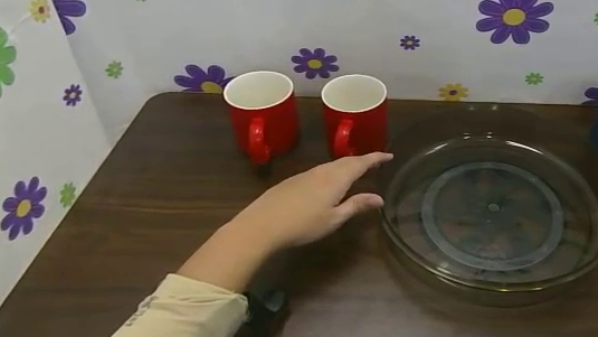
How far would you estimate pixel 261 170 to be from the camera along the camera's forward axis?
707 millimetres

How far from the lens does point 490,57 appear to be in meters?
0.663

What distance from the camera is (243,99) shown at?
65.3 cm

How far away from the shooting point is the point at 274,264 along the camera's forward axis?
1.966ft

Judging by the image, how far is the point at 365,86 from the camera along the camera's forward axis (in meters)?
0.632

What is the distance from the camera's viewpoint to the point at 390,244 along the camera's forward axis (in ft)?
1.923

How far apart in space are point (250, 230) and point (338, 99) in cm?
22.3

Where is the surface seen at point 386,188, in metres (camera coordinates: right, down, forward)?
(0.101, 0.028, 0.627)

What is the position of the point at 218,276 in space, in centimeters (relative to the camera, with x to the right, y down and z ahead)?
(-5.7, 9.1, 46.2)

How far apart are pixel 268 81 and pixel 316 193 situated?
211mm

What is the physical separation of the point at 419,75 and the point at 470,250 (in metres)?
0.293

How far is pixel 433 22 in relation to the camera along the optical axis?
2.087ft

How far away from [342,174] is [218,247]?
0.423 feet

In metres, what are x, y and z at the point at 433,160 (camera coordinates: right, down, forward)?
(0.156, -0.007, 0.613)

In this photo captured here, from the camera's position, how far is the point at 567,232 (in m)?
0.549

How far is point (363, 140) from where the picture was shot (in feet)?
2.059

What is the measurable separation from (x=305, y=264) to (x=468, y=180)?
22.2cm
